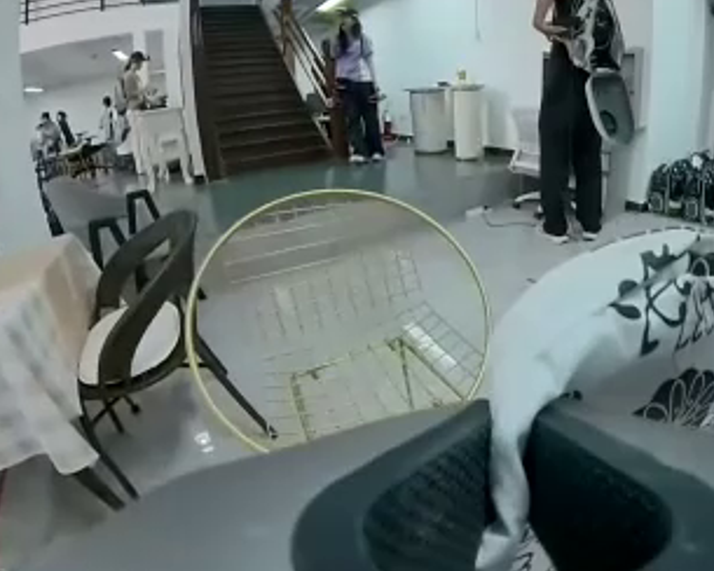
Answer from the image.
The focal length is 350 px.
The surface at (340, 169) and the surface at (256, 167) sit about 3.3 feet from each other.
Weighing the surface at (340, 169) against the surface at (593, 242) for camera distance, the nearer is the surface at (593, 242).
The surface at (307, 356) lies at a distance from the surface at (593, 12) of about 6.8 feet.
